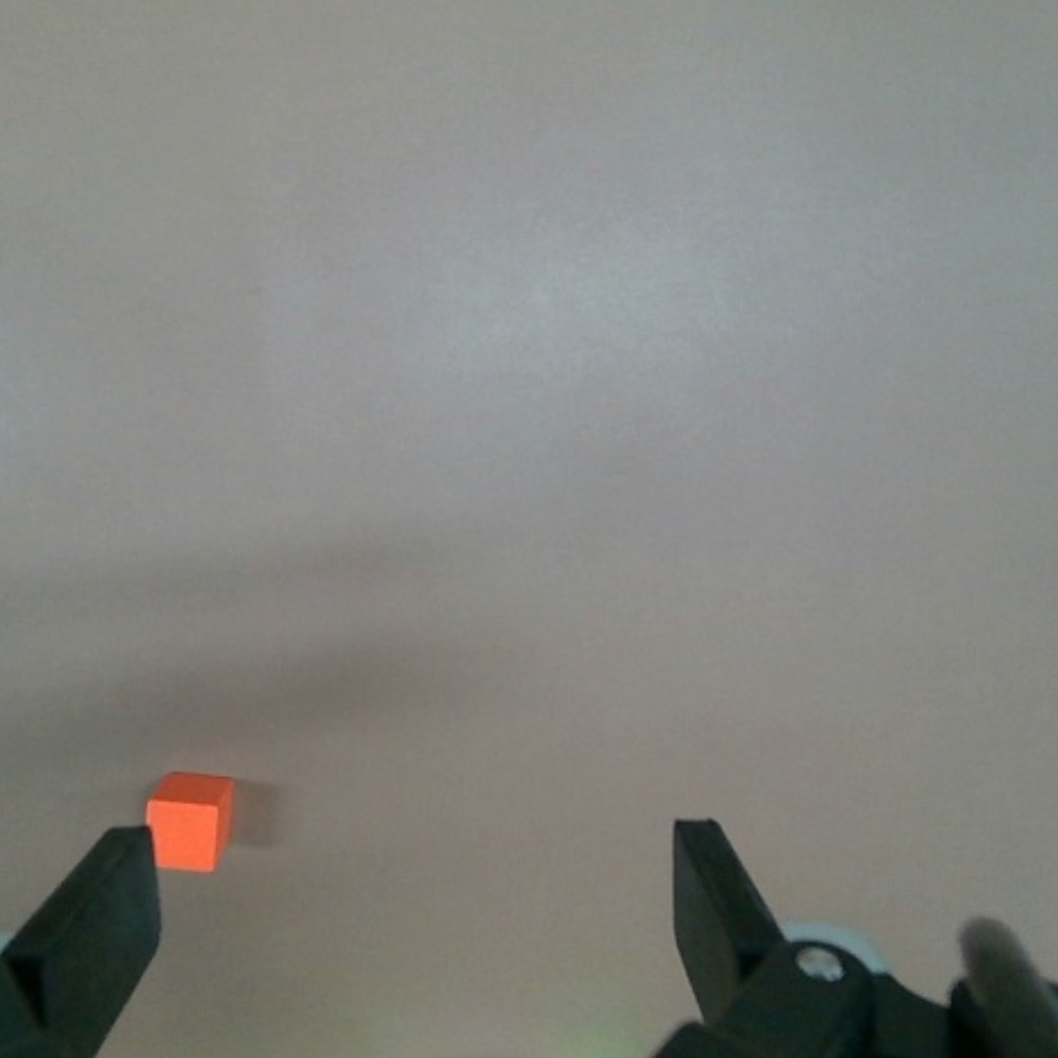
Width-wise, the block at (187, 813) comes in at 5.6 cm.
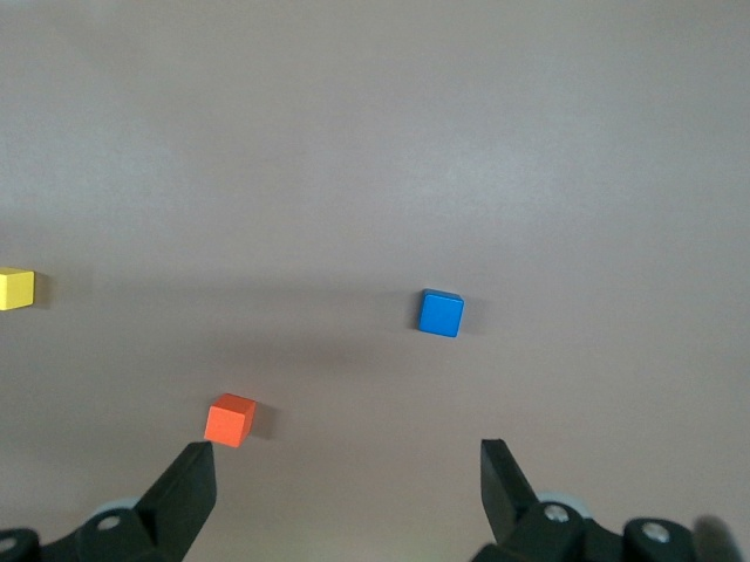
Width-wise, the blue block comes in at 5.0 cm.
